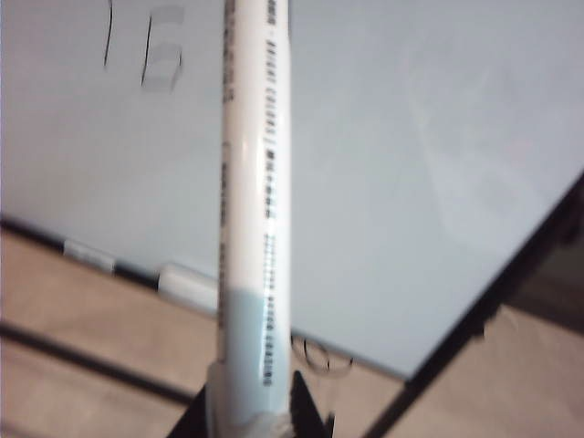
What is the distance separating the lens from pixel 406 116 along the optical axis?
0.58 meters

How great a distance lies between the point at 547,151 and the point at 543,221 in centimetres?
11.4

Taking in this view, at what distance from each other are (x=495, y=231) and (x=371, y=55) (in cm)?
33.1

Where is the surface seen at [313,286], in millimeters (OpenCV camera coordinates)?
(30, 128, 773)

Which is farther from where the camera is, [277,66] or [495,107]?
[495,107]

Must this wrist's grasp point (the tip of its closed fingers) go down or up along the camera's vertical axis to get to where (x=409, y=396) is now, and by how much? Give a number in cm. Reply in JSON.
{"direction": "down", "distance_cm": 33.4}

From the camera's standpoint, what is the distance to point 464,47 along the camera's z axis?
1.730ft

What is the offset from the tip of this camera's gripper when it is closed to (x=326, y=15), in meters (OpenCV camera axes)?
(0.046, -0.299, 0.443)

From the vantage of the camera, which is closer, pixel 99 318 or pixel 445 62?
pixel 445 62

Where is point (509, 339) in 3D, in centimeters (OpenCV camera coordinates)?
(112.7, 64.9, 221.4)

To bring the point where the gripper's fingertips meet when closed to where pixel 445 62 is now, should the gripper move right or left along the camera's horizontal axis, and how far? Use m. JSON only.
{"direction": "right", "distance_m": 0.201}

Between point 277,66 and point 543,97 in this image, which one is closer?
point 277,66

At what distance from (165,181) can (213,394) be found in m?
0.68

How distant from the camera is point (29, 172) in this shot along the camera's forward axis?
30.08 inches

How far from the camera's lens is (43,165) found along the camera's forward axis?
75.0cm

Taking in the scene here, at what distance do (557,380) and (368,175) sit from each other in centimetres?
206.5

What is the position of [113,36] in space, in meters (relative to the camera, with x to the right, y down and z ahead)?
(-0.267, -0.264, 0.607)

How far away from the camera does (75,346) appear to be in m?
1.40

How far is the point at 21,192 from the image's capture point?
79.1 centimetres

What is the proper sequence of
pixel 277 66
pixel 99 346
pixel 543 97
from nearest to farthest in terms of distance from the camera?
pixel 277 66 < pixel 543 97 < pixel 99 346

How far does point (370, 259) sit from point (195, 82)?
1.324 ft

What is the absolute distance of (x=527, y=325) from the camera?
2.37 meters

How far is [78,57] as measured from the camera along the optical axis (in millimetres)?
634

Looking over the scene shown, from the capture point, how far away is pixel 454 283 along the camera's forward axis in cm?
71.2

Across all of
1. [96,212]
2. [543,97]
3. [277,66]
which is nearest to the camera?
[277,66]

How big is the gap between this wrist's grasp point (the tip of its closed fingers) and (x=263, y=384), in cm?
1.9

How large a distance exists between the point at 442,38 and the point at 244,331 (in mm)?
547
